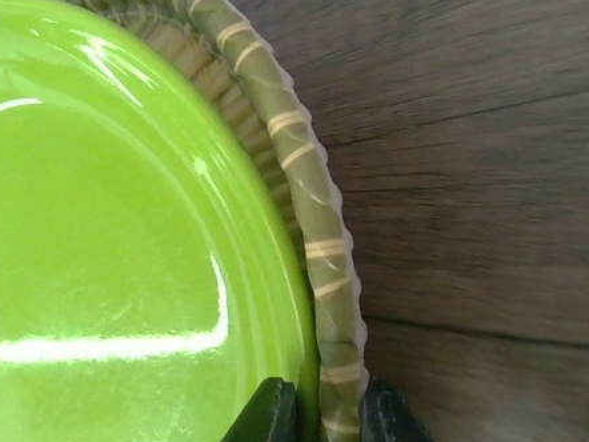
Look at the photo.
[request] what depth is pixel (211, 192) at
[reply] Somewhere near 111 mm.
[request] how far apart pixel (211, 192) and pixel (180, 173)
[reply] Best guess: 10 mm.
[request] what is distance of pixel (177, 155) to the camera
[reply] Looks like 113 mm.
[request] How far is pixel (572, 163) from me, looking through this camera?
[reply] Its depth is about 98 mm.
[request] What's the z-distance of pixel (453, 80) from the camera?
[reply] About 116 mm from the camera.
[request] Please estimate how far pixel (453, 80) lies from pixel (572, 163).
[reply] I get 33 mm.
